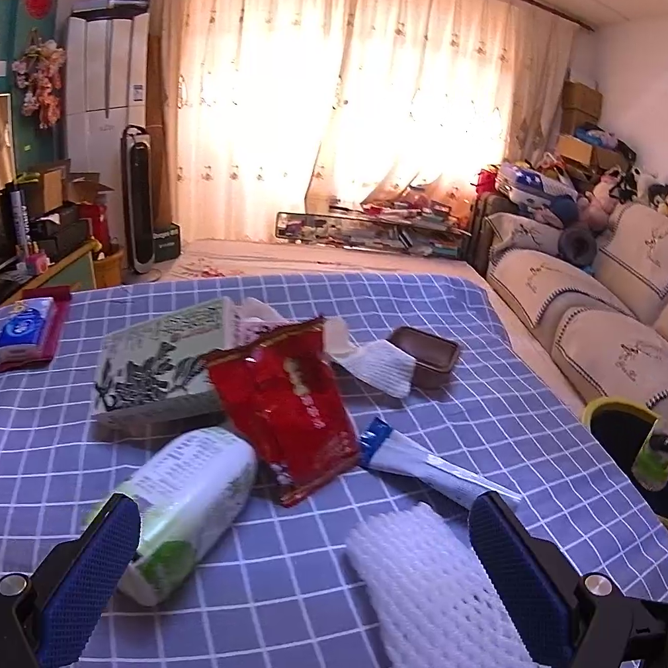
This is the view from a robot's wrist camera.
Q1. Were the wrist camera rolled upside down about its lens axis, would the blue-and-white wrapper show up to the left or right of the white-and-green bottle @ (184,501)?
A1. left

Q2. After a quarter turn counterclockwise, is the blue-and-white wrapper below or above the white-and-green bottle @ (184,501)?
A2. above

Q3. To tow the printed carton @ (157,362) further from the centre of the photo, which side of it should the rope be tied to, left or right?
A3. left

